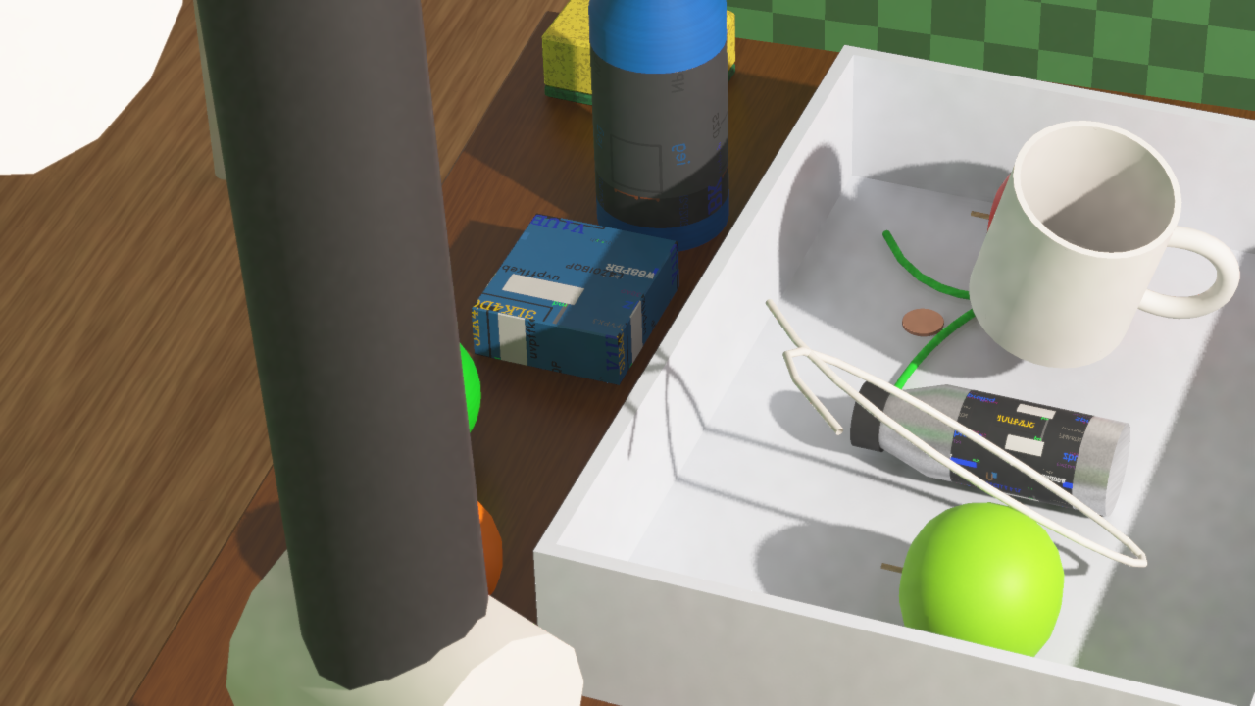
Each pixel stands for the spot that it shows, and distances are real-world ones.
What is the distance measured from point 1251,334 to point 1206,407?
2.38 inches

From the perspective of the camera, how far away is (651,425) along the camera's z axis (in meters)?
1.46

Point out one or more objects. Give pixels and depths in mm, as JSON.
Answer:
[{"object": "coin", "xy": [923, 323], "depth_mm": 1598}, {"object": "bottle", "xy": [1014, 428], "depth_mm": 1474}]

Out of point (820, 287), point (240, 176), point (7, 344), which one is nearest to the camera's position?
point (240, 176)

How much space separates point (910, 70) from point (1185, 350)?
7.75 inches

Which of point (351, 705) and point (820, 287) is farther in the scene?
point (820, 287)

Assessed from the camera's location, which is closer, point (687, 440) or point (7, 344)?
point (687, 440)

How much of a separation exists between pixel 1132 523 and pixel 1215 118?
0.23 meters

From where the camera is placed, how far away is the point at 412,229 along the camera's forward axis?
1074mm

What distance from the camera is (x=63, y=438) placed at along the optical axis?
9.826 ft

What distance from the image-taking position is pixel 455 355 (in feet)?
3.69

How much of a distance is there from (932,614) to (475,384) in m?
0.25

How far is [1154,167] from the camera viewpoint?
1483mm

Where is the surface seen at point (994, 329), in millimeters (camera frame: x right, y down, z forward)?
(164, -10, 1510)

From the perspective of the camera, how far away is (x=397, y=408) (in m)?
1.11

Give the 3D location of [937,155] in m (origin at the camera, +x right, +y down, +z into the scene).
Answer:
(0.154, -0.098, 1.672)

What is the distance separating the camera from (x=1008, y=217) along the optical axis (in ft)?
4.82

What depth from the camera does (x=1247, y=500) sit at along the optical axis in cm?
149.3
